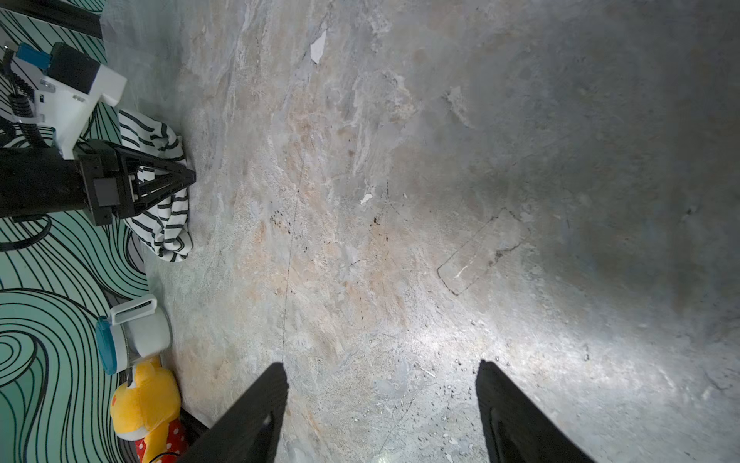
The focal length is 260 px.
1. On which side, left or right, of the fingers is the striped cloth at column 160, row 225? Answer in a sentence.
To grasp the striped cloth, the jaws have to slide left.
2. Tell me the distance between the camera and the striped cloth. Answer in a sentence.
The range from the camera to the striped cloth is 0.356 m.
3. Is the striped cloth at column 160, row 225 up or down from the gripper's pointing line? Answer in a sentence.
In the gripper's own frame, pointing straight at the striped cloth at column 160, row 225 requires the gripper to move down.
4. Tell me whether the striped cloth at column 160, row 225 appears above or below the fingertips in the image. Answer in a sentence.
In the image, the striped cloth at column 160, row 225 is above the fingertips.
